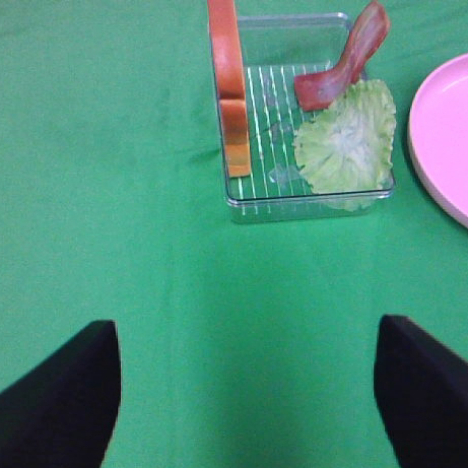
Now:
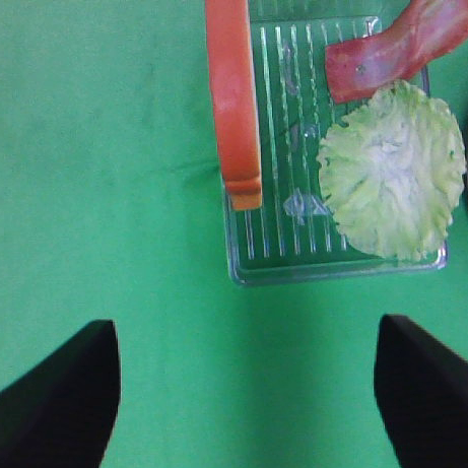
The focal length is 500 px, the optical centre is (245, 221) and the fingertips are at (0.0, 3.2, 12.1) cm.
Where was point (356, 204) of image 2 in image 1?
[326, 172]
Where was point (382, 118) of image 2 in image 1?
[339, 115]
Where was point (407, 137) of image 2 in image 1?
[358, 120]
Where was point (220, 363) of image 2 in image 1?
[218, 292]
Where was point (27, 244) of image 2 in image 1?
[62, 203]
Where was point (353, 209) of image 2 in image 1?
[324, 176]
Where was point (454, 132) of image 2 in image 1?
[385, 92]
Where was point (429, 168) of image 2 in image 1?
[374, 128]
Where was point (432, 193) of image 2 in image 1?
[378, 143]
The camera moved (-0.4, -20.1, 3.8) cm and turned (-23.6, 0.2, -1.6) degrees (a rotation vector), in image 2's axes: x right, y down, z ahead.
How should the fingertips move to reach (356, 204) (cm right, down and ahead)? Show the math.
Same point in image 1: (326, 172)
Lens distortion: small
Without the rotation = (326, 172) rotated by (23.6, -0.2, 1.6) degrees = (340, -55)
Parallax in y = -55 - 204 = -259 px
Pixels from centre = -55 - 221 = -276 px
Depth = (focal length * move down - pixels from centre * move ahead) / parallax = (500 * (-20.1) - (-276) * 3.8) / (-259) = (-10050 - (-1048.8)) / (-259) = -9001.2 / (-259) = 34.8 cm
Right of the camera = (x - centre x) * depth / focal length = (356 - 245) * 34.8 / 500 = 7.7 cm
Down from the camera = (y - centre y) * depth / focal length = (204 - 221) * 34.8 / 500 = -1.2 cm
Offset = (right, down, depth) - fingertips = (7.7, -1.2, 34.8) - (0.0, 3.2, 12.1) = (7.7, -4.4, 22.7) cm
Is that point where the fingertips would close? no
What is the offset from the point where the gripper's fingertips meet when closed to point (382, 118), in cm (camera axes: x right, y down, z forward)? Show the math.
Same point in image 1: (339, 115)
Lens distortion: small
Without the rotation = (339, 115) rotated by (23.6, -0.2, 1.6) degrees = (363, -133)
Parallax in y = -133 - 118 = -251 px
Pixels from centre = -133 - 221 = -354 px
Depth = (focal length * move down - pixels from centre * move ahead) / parallax = (500 * (-20.1) - (-354) * 3.8) / (-251) = (-10050 - (-1345.2)) / (-251) = -8704.8 / (-251) = 34.7 cm
Right of the camera = (x - centre x) * depth / focal length = (382 - 245) * 34.7 / 500 = 9.5 cm
Down from the camera = (y - centre y) * depth / focal length = (118 - 221) * 34.7 / 500 = -7.1 cm
Offset = (right, down, depth) - fingertips = (9.5, -7.1, 34.7) - (0.0, 3.2, 12.1) = (9.5, -10.3, 22.6) cm
Is that point where the fingertips would close? no
